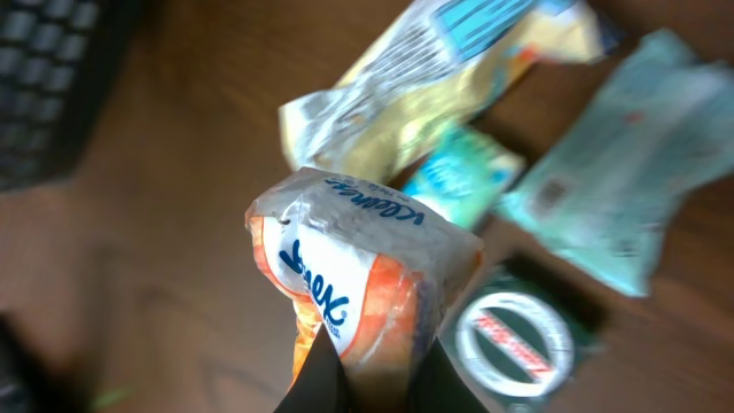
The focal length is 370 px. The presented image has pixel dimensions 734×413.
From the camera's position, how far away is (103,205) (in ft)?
1.37

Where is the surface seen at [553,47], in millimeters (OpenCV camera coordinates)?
(97, -80, 188)

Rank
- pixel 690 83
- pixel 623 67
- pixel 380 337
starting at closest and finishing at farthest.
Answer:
pixel 380 337, pixel 690 83, pixel 623 67

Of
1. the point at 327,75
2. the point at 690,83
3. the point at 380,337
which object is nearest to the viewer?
the point at 380,337

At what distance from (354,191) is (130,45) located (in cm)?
45.8

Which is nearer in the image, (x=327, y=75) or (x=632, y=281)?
(x=632, y=281)

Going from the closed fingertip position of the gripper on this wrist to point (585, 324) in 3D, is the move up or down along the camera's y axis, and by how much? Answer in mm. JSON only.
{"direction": "down", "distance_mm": 33}

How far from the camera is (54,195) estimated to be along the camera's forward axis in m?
0.46

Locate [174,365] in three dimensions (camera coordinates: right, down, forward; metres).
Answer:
(-0.177, 0.151, 0.347)

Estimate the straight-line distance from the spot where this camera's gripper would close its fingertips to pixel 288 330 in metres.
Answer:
0.22

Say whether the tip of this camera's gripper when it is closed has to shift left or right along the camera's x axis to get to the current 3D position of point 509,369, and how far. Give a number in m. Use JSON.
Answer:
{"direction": "right", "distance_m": 0.080}

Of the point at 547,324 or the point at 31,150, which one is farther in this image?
the point at 31,150

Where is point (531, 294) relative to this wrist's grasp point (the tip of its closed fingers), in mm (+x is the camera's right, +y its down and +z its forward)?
(92, 14, 108)

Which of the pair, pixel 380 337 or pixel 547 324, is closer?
pixel 380 337

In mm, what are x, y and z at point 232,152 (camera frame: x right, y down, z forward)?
(-119, -48, 337)

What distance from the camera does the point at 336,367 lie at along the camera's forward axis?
6.8 cm

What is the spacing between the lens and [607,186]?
185mm

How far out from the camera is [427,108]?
22.7 centimetres

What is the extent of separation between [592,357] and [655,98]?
0.14 metres

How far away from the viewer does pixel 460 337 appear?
0.703 feet

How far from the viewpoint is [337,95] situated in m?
0.25

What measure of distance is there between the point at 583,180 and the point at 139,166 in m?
0.41

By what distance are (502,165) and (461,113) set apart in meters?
0.05

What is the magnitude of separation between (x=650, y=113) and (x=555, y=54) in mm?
54

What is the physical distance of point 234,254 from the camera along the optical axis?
32.6 centimetres

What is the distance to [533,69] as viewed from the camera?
23.4cm

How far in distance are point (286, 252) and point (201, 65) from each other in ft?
1.12
